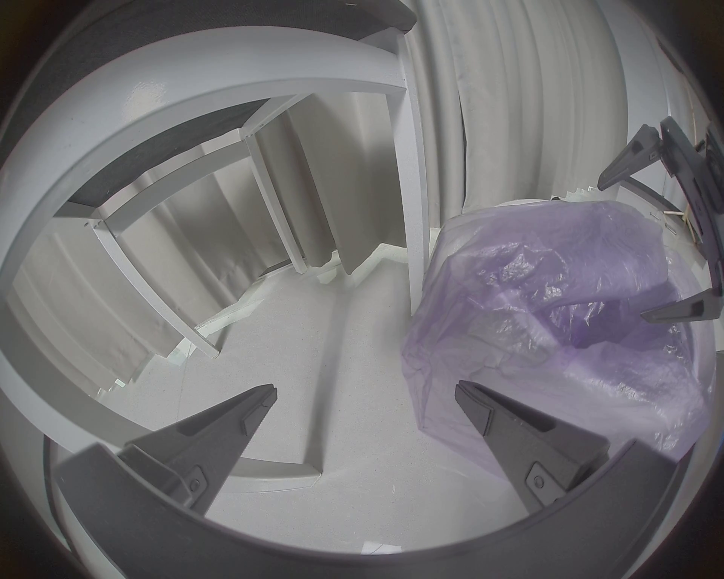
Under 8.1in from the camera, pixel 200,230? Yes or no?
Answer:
No.
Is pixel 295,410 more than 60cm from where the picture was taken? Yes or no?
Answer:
No.
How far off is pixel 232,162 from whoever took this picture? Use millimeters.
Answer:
309mm.
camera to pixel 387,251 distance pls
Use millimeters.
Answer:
566mm.
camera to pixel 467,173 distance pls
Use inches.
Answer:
15.0in.
